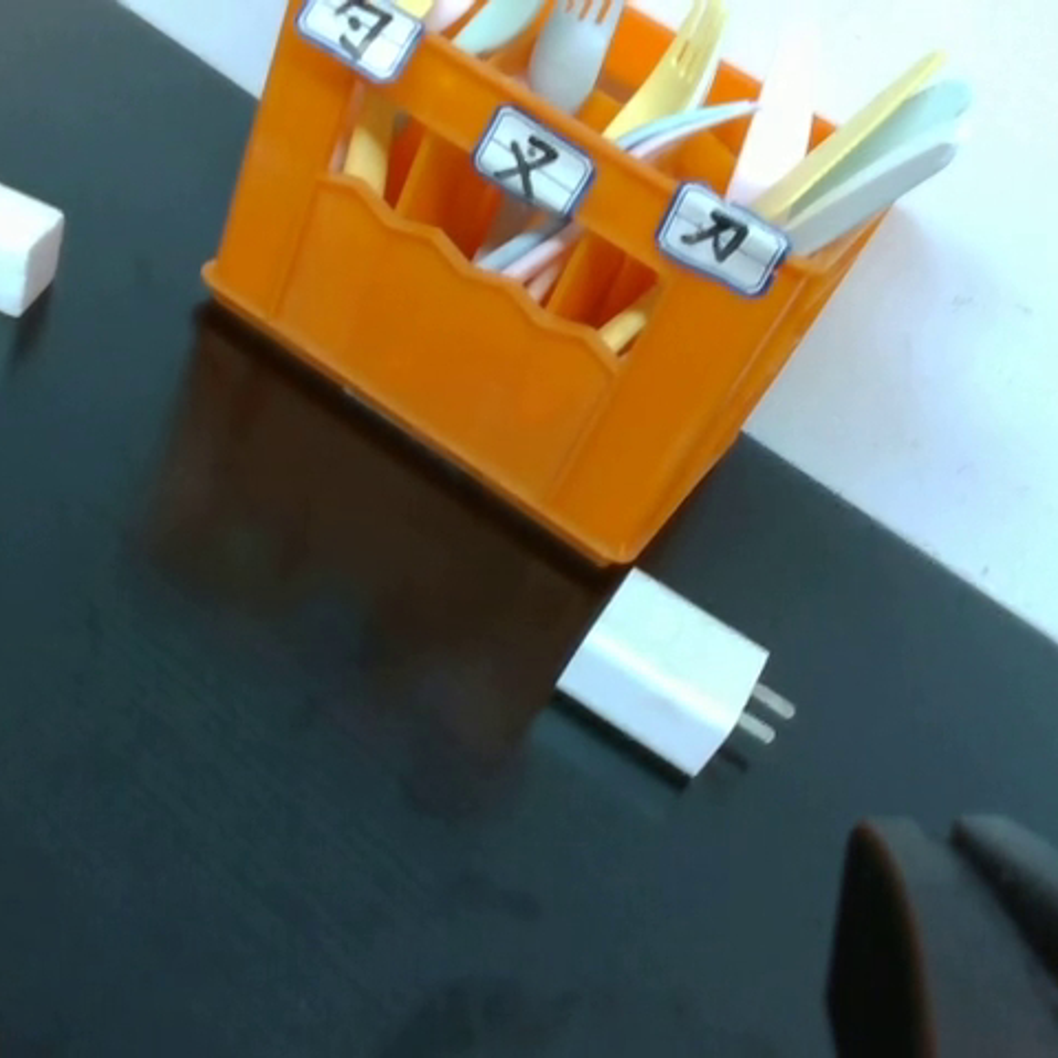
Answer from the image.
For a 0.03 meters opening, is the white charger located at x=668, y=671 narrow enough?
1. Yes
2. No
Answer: 2
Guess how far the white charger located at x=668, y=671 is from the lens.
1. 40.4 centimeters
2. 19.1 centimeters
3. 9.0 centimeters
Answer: 1
